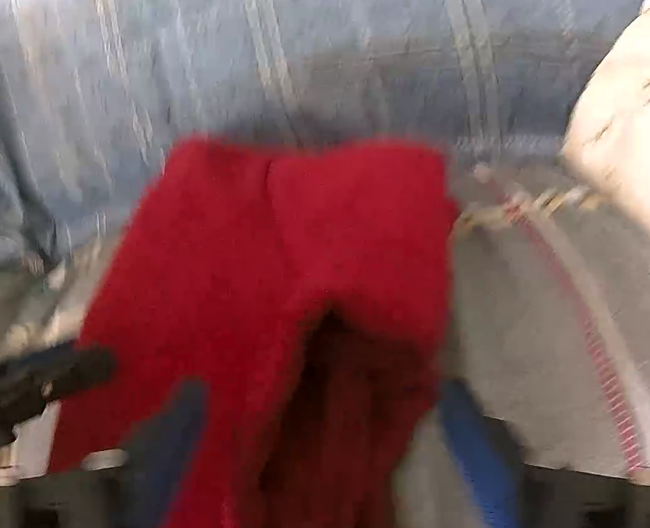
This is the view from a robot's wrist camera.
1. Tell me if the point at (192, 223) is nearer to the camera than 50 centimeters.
yes
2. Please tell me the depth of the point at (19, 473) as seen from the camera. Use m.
0.202 meters
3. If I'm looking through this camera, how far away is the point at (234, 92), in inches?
11.8 inches
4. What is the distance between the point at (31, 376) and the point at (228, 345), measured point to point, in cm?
9.5 centimeters
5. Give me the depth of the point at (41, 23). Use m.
0.295 meters
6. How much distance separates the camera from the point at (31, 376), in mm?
124 millimeters
